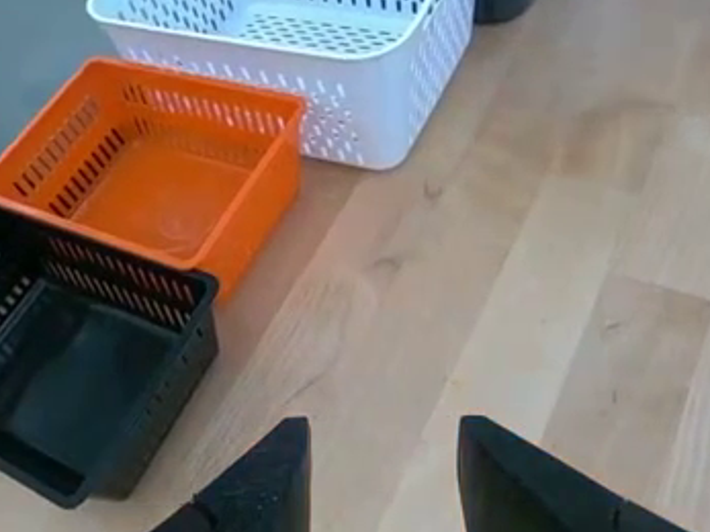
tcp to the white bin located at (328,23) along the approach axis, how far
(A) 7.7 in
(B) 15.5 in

(B)

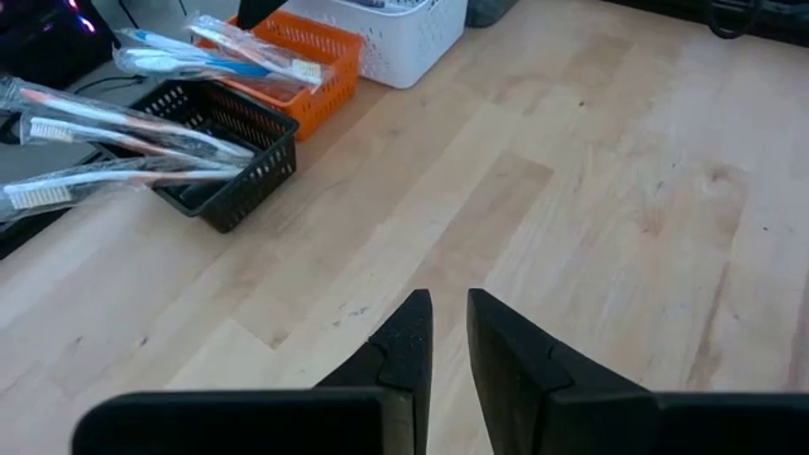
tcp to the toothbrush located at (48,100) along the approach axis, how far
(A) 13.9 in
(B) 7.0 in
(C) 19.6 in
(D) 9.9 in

(D)

